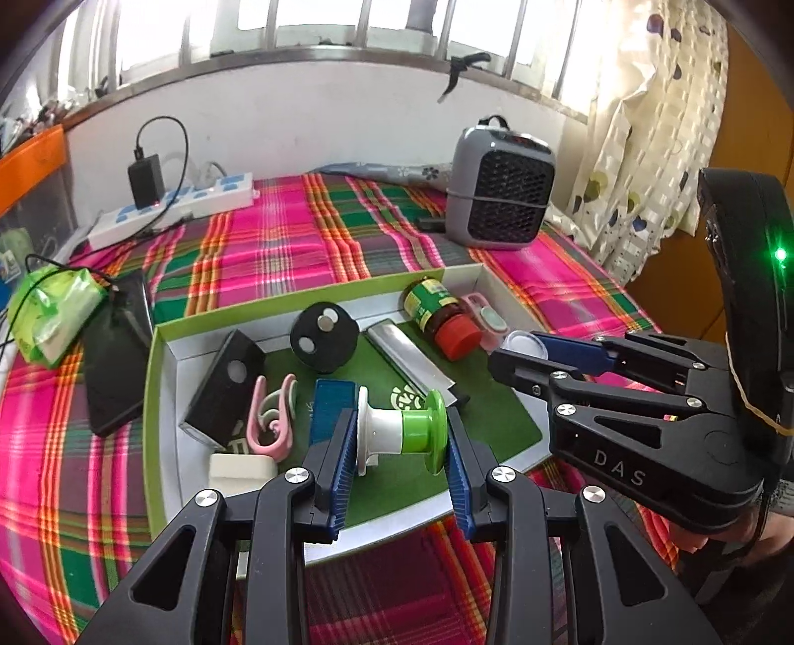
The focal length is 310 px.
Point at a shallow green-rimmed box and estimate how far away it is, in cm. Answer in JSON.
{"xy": [154, 377], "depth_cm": 12.8}
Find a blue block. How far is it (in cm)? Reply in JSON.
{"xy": [330, 402], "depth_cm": 15.1}
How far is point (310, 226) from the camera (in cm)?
30.3
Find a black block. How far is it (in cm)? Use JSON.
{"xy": [226, 385], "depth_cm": 14.1}
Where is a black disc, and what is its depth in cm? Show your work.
Pixel: (324, 335)
Endpoints: (300, 313), (348, 361)
Apparent size = sqrt((348 - 300)**2 + (361 - 313)**2) = 68 px
Real size ~ 4.1 cm
Depth = focal length * real size / apparent size = 310 * 4.1 / 68 = 18.7 cm
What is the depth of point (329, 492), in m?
0.072
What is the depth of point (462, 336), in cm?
18.1
